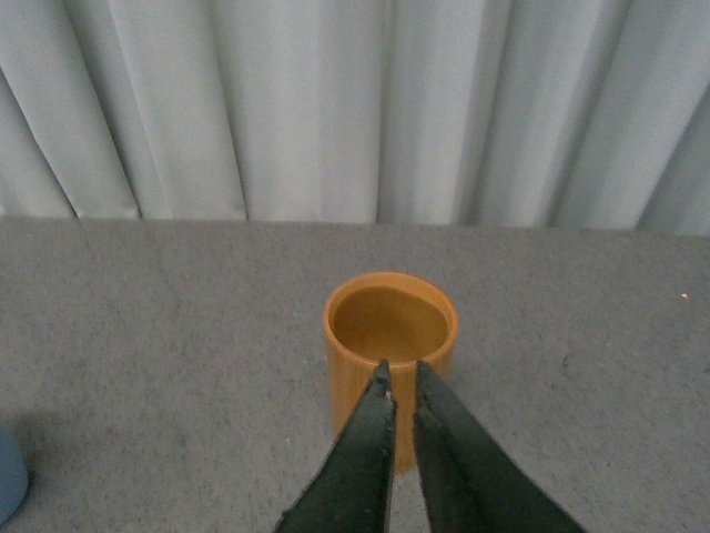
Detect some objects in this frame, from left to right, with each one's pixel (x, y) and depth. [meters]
1. orange cup: [402, 319]; 0.328 m
2. white curtain: [591, 113]; 0.547 m

